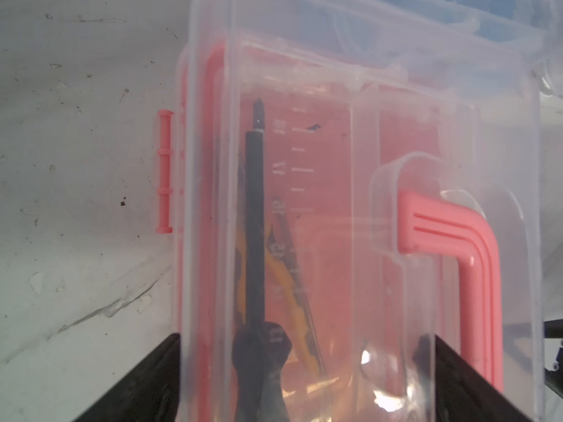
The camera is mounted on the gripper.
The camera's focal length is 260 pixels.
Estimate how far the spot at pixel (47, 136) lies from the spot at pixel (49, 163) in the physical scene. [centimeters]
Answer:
1.5 centimeters
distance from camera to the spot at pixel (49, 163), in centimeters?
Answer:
16.2 centimeters
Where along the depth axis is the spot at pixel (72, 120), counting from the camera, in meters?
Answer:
0.165 meters
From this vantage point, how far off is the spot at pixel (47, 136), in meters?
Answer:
0.162 meters
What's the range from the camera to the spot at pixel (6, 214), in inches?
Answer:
6.2 inches
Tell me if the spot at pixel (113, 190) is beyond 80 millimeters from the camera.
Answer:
yes
